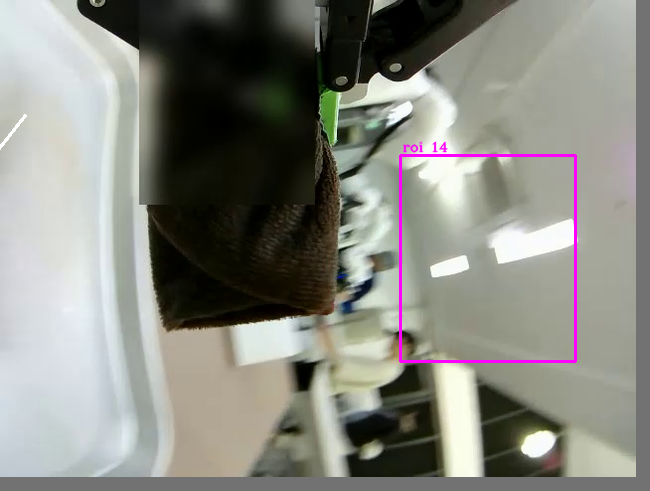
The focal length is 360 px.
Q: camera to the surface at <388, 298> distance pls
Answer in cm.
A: 575 centimeters.
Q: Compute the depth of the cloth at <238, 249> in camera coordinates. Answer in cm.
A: 12 centimeters.
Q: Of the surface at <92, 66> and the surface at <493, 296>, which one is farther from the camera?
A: The surface at <493, 296>.
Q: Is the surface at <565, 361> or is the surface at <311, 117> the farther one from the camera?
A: The surface at <565, 361>.
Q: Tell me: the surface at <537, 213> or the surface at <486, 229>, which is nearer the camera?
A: The surface at <537, 213>.
